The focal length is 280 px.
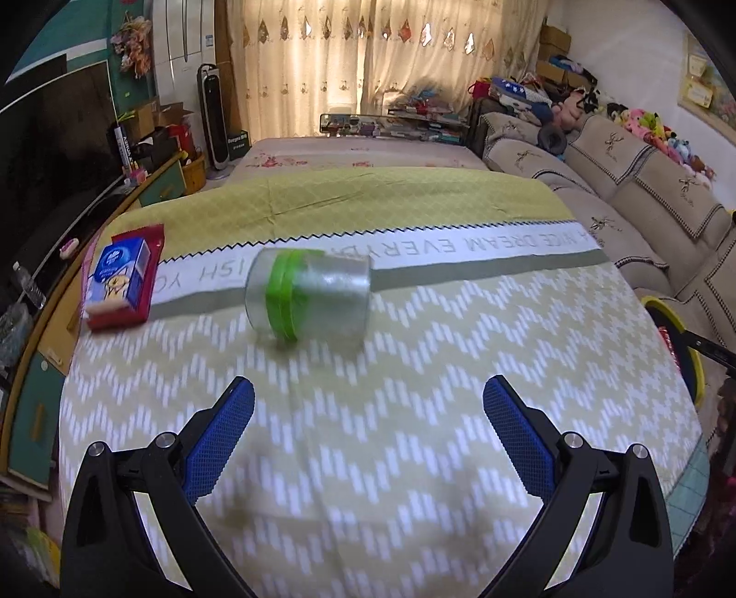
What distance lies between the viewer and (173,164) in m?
1.389

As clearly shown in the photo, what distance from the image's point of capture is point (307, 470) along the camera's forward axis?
12.3 centimetres

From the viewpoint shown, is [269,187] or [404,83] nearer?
[269,187]

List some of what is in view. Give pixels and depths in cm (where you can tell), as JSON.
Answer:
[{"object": "patterned tablecloth", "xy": [414, 414], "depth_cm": 14.8}, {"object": "TV cabinet", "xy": [42, 368]}, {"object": "green band", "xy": [283, 300]}]

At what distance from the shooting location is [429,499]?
0.383 ft

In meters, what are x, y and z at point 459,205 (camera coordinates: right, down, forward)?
(0.101, -0.105, 0.280)

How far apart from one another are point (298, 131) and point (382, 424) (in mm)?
2744

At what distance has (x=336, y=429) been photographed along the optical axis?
13.9 cm

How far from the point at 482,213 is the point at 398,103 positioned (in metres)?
2.549

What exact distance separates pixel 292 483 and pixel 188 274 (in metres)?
0.180

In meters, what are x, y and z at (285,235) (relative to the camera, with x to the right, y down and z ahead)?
(-0.070, -0.059, 0.236)

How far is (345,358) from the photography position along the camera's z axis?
0.168 metres

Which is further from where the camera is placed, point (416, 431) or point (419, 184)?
point (419, 184)

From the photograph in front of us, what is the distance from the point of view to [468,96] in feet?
6.589

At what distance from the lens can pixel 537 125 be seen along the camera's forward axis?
5.013 ft

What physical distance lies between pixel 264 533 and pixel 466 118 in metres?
2.830

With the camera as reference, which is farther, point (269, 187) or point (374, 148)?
point (374, 148)

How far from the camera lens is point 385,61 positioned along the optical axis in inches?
72.85
